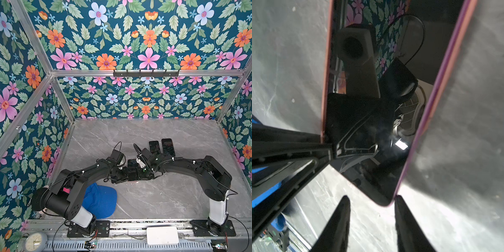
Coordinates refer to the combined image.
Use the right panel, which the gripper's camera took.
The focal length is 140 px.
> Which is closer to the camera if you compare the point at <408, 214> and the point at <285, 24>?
point at <408, 214>
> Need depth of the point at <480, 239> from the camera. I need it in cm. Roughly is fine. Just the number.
10
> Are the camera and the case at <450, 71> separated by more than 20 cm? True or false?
false
